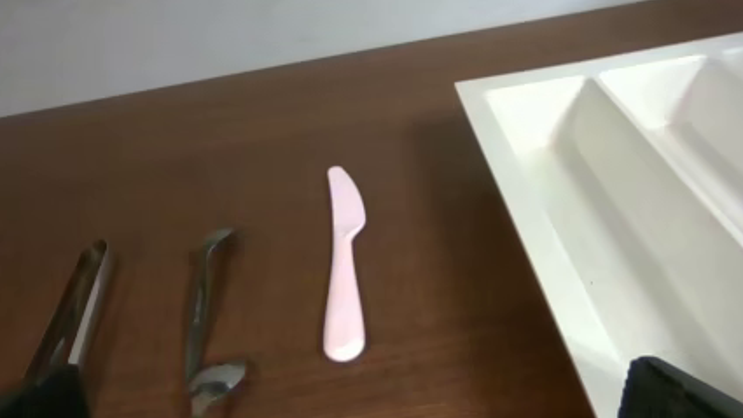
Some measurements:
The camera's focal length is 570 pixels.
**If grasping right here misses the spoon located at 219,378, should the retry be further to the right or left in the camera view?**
left

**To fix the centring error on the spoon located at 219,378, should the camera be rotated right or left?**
left

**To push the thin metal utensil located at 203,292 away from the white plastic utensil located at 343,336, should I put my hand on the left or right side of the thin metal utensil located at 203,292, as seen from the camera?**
right

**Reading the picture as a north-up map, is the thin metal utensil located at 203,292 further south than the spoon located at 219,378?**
no

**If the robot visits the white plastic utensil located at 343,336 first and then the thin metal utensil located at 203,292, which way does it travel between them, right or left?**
left

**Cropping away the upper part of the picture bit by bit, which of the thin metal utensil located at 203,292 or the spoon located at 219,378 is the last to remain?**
the spoon

